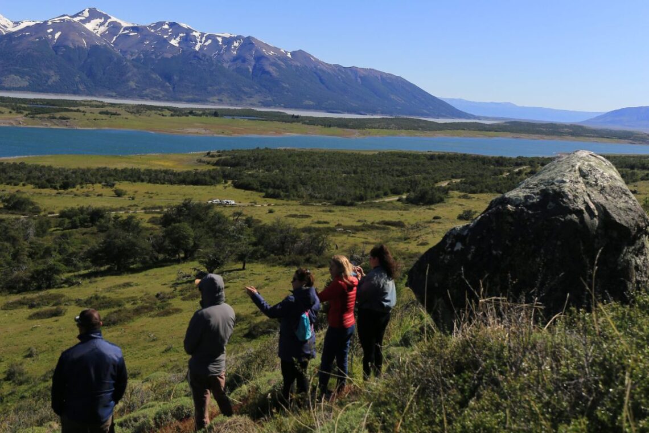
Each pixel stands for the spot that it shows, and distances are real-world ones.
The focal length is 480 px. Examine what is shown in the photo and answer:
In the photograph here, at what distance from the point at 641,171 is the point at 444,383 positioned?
8342 centimetres

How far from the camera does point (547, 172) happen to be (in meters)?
5.89

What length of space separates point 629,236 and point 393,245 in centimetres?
2507

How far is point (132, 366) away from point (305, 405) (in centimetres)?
1263

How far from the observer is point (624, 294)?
5086 millimetres

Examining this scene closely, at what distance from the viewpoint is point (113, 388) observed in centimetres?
444

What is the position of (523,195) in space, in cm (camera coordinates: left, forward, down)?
(-231, 555, -24)

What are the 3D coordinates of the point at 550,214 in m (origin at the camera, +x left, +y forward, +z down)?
(-2.48, 5.26, -0.02)

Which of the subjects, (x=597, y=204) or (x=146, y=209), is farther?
(x=146, y=209)

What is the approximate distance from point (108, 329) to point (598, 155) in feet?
60.5

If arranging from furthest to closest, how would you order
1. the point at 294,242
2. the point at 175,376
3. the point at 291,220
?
the point at 291,220 > the point at 294,242 > the point at 175,376

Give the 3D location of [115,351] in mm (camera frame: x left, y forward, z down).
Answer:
(1931, 4430, 1246)

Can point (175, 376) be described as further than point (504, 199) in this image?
Yes

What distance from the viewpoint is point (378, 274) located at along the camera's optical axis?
510 centimetres

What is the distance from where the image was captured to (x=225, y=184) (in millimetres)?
65250

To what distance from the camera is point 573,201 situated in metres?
5.26

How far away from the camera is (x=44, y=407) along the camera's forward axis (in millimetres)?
11203

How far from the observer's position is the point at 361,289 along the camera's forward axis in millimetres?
5023

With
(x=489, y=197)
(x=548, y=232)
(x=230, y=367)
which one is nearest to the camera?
(x=548, y=232)

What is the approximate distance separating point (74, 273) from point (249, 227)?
12.8 meters

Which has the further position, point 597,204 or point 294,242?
point 294,242

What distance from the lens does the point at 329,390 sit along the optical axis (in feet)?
16.5

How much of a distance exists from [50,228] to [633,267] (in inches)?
1669
